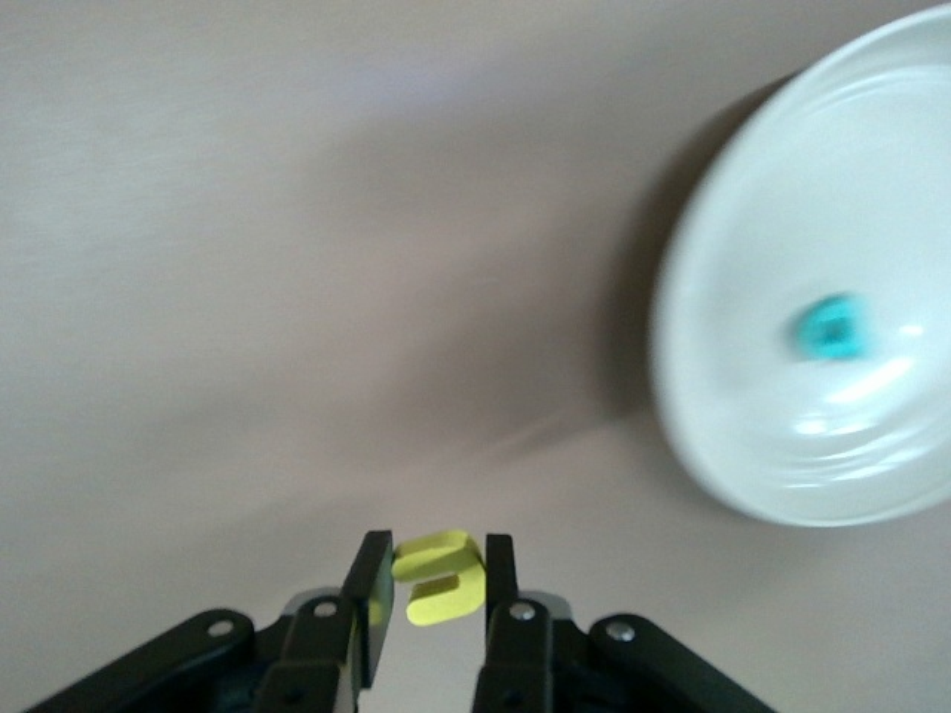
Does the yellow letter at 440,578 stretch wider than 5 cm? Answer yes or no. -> no
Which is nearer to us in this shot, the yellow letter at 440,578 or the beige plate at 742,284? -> the yellow letter
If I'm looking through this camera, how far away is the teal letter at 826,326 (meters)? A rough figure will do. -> 0.23 m
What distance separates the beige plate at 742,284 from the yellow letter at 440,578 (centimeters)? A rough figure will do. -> 16 cm
